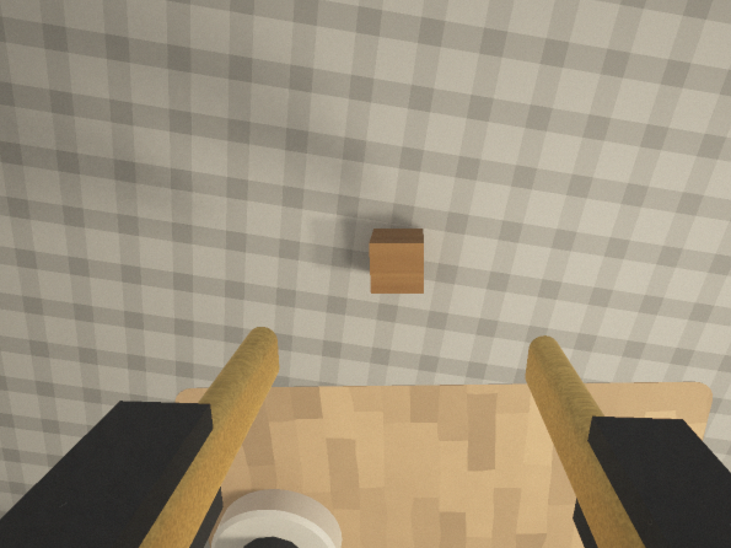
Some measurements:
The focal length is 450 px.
> In this image, which is closer: the cube at x=397, y=261 or the spot at pixel x=0, y=419?
the cube at x=397, y=261
> In this image, which is closer: the spot at pixel x=430, y=288 or the spot at pixel x=420, y=91?
the spot at pixel x=420, y=91
> In this image, which is closer: the spot at pixel x=537, y=334 or the spot at pixel x=247, y=68?
the spot at pixel x=247, y=68
> From where this photo was taken, how far away is the spot at pixel x=703, y=247 in inches?
9.3 in
> Depth of the spot at pixel x=44, y=64 from the viewer in inches?
9.5 in
> How far apart, point to point, are the spot at pixel x=247, y=68 and the cube at x=397, y=261 in inches?
4.8 in
